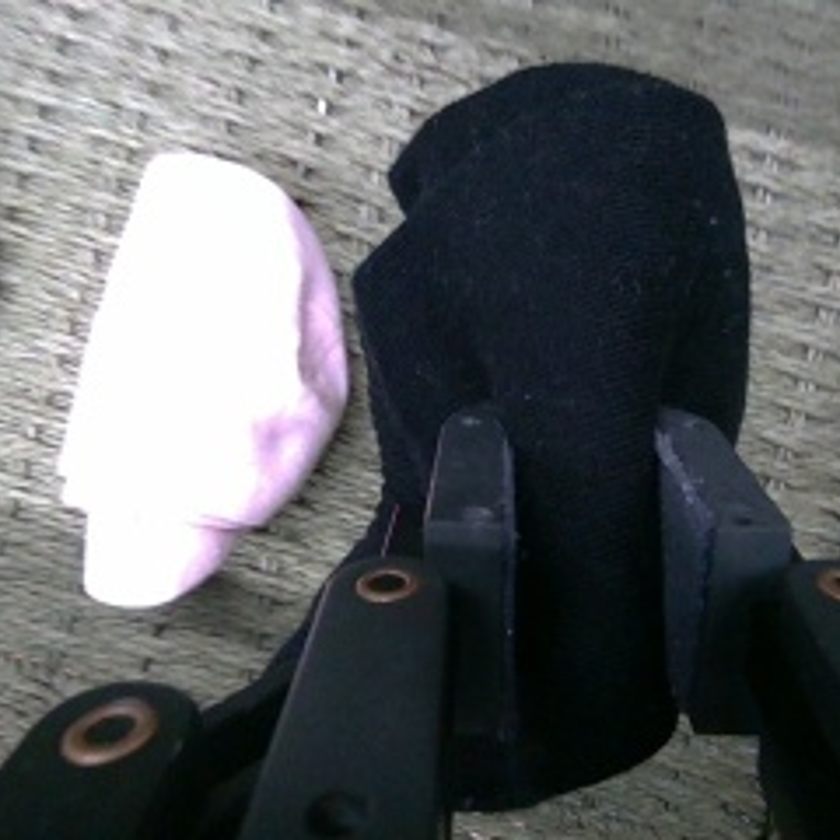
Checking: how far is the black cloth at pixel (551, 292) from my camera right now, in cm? 9.4 centimeters or so.
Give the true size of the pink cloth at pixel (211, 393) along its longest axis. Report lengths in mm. About 101 millimeters, I think.
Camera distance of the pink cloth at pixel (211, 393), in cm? Looks like 17.2 centimeters.
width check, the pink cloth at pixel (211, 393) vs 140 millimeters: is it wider nope
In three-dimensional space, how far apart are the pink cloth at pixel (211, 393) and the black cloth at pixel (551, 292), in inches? Close to 4.2 inches.
